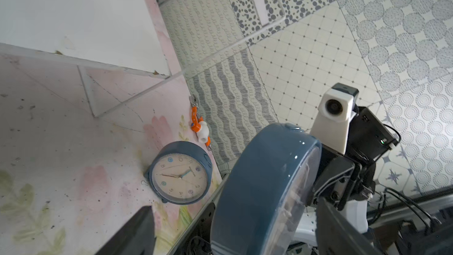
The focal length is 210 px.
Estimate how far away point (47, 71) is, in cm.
31.9
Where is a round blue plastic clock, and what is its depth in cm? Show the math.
Pixel: (180, 169)
Edge pixels: (157, 194), (206, 152)
Size in the image = sqrt((206 - 157)^2 + (194 - 152)^2) = 65 px
Physical size: about 13.3 cm
Distance = focal length * physical size / size in the image = 210 * 13.3 / 65 = 43.0 cm
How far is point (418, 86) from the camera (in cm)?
65.9
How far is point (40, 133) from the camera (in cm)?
27.9
